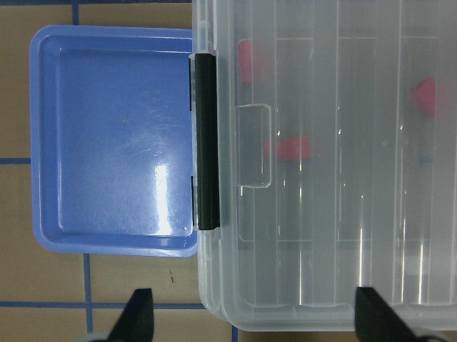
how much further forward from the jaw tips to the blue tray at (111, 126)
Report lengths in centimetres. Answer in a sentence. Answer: The approach-axis offset between the TCP and the blue tray at (111, 126) is 35.4 centimetres.
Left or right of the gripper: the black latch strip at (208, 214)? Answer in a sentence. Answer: With respect to the fingers, the black latch strip at (208, 214) is located on the left.
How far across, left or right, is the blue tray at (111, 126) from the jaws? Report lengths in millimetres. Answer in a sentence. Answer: Measured left/right from the fingertips, the blue tray at (111, 126) sits 193 millimetres left.
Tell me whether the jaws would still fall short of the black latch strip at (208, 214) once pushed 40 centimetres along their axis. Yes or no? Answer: No.
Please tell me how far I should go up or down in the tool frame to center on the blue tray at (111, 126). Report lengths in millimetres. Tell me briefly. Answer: Shift 91 millimetres up.
